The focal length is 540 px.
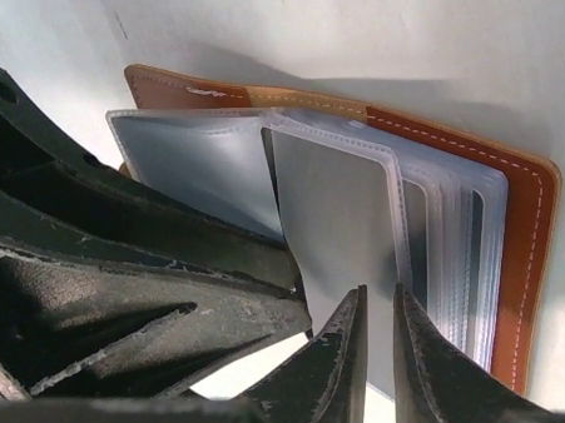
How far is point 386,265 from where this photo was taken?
15.1 cm

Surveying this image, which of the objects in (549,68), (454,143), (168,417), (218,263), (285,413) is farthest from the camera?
(218,263)

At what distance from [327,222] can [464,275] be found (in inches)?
1.86

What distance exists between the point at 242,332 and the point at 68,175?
72 mm

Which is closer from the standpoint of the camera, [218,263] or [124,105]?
[218,263]

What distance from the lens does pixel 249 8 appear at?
0.168 metres

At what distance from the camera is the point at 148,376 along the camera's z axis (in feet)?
0.575

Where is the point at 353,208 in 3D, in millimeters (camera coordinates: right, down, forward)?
(20, -1, 152)

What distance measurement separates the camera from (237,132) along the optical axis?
16.8cm

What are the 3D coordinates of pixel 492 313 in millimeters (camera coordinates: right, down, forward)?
(56, 27, 136)

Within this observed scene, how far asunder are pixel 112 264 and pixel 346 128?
2.87 inches

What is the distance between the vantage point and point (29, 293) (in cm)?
16.2

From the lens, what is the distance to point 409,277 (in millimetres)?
142

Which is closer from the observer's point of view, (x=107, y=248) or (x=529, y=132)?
(x=529, y=132)

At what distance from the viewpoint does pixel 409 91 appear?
136mm

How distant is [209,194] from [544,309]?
0.112m

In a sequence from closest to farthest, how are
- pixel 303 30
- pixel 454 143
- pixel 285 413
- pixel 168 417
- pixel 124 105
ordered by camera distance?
pixel 168 417 → pixel 285 413 → pixel 454 143 → pixel 303 30 → pixel 124 105

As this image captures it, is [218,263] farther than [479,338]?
Yes

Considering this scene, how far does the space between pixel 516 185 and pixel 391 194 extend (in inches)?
1.21

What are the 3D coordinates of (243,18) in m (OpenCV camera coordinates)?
(-0.011, -0.059, 0.172)

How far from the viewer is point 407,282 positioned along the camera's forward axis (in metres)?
0.142

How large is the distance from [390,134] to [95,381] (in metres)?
0.114

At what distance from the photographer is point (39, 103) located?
33.6 cm
